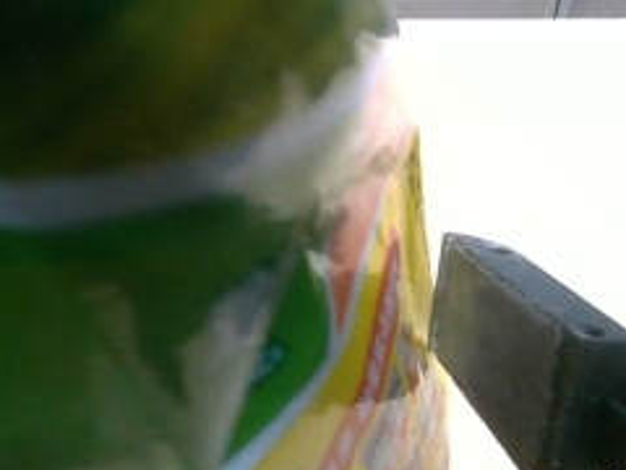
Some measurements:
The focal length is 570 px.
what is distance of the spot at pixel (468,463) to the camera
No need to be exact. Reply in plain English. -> The z-distance from the camera to the spot at pixel (468,463) is 16 cm.
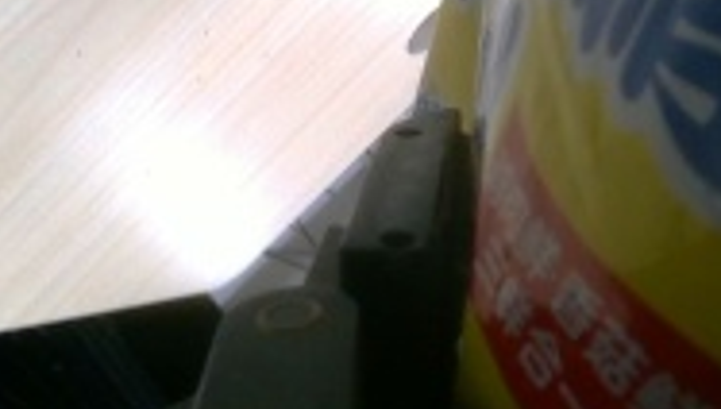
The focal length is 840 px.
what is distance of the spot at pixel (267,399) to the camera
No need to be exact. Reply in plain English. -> The z-distance from the camera to the spot at pixel (267,399) is 7 cm.
